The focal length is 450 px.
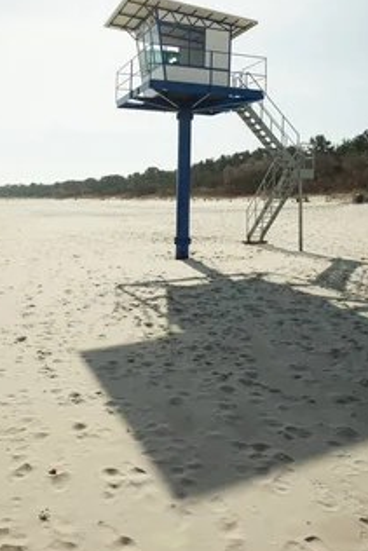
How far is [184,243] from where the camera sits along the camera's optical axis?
60.7ft

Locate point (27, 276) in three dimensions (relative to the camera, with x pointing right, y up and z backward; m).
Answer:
(-5.22, 0.03, -14.49)

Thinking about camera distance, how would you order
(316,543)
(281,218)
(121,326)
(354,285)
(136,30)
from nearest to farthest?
(316,543)
(121,326)
(354,285)
(136,30)
(281,218)

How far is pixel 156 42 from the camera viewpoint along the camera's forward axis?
15.7 meters

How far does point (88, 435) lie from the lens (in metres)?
5.94

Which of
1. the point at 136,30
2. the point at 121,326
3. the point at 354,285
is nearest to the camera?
the point at 121,326

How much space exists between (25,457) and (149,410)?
5.90ft

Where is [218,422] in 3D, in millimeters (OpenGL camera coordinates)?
(418, -1863, -6287)

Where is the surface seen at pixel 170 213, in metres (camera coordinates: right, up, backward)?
(-1.54, 6.54, -45.20)

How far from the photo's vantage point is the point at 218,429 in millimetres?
6125

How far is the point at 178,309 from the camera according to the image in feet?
37.3

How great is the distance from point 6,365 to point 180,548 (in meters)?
4.70

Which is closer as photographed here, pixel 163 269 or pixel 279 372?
pixel 279 372

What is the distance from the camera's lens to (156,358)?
8.36 metres

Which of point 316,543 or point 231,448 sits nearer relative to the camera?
point 316,543

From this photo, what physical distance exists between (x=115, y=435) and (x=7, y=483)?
144 centimetres

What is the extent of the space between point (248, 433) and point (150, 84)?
13.0 m

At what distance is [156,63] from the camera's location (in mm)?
15782

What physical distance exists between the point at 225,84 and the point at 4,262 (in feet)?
37.0

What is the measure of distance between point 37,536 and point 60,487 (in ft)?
2.15

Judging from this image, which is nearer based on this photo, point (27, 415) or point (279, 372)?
point (27, 415)

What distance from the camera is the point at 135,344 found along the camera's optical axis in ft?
29.4

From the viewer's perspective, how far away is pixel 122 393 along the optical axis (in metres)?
7.04
